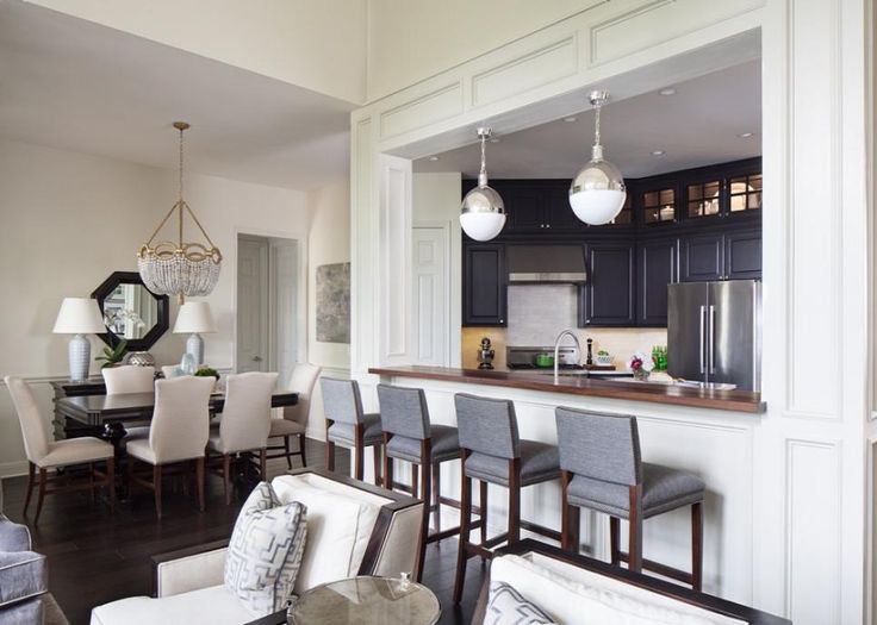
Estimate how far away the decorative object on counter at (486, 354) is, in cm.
669.5
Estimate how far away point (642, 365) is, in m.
5.621
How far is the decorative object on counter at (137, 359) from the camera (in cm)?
586.7
